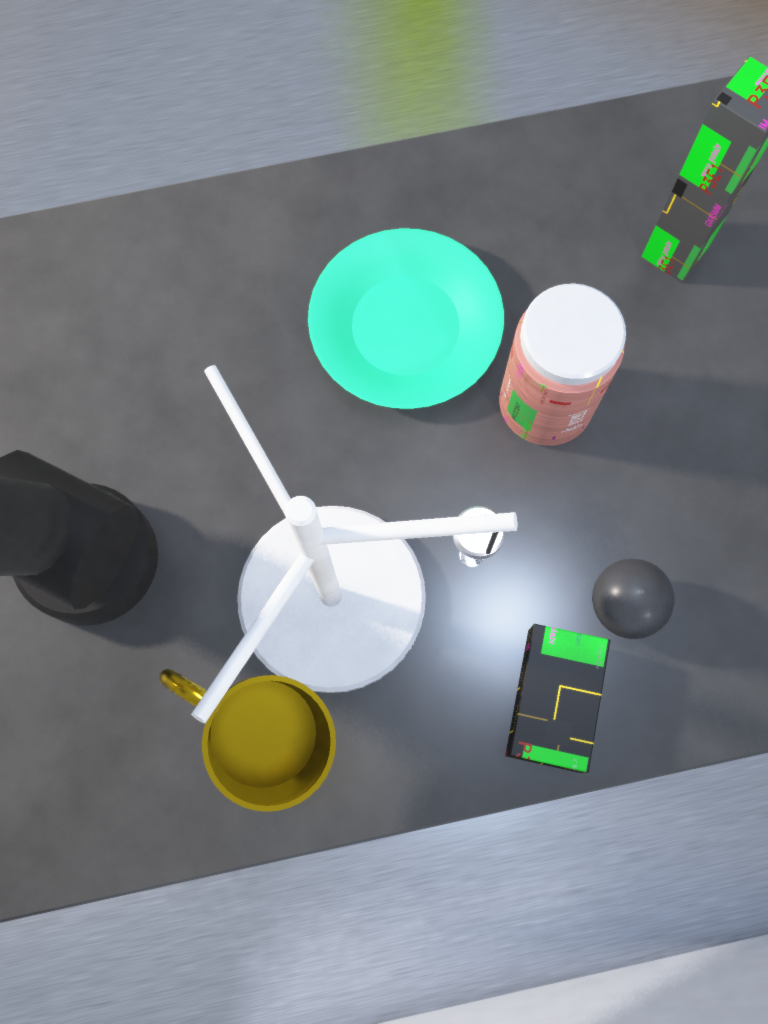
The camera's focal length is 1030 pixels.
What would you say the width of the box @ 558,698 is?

2.2 in.

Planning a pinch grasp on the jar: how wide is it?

2.7 in.

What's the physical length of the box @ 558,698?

3.6 in.

